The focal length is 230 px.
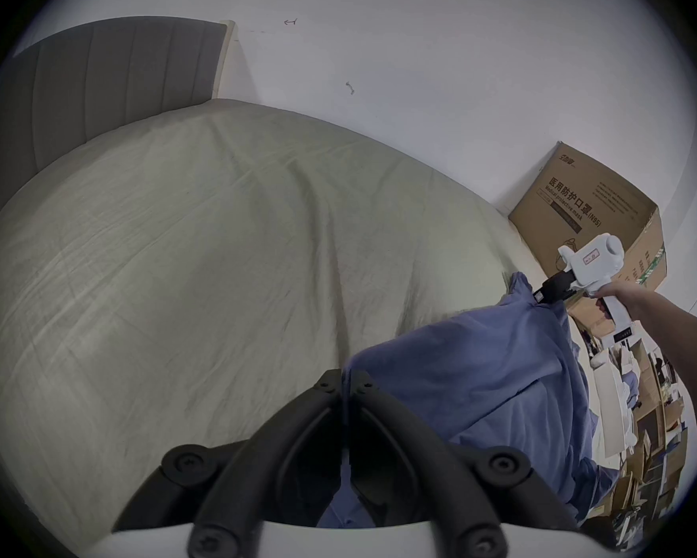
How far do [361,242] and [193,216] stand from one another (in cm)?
20.6

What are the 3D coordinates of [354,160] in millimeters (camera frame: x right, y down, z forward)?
(14, -286, 497)

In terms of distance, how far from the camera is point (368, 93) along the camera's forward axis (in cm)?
68.1

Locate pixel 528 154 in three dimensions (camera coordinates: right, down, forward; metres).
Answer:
(0.814, -0.558, 0.696)

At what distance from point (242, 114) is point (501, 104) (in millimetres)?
977

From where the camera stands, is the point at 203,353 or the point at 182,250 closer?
the point at 203,353

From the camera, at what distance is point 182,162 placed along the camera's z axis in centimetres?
26.6

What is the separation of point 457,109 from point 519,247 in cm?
58.7

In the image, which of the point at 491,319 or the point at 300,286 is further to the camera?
the point at 491,319

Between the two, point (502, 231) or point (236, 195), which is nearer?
point (236, 195)

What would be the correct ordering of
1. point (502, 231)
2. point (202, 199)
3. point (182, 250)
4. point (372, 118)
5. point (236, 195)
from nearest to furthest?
point (182, 250), point (202, 199), point (236, 195), point (502, 231), point (372, 118)

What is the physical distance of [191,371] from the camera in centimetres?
12.3

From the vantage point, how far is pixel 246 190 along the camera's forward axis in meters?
0.270

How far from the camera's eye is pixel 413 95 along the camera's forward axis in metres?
0.659

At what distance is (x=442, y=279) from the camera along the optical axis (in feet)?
0.971

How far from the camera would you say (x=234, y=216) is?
0.231 m

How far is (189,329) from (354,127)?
935 millimetres

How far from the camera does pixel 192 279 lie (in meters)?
0.165

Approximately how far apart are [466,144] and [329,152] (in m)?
0.665

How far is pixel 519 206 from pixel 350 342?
1148mm

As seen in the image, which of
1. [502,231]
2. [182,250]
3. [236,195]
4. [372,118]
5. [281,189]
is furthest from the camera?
[372,118]

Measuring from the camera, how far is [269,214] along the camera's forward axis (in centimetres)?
25.4

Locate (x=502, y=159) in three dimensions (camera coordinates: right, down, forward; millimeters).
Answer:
(682, -525, 756)
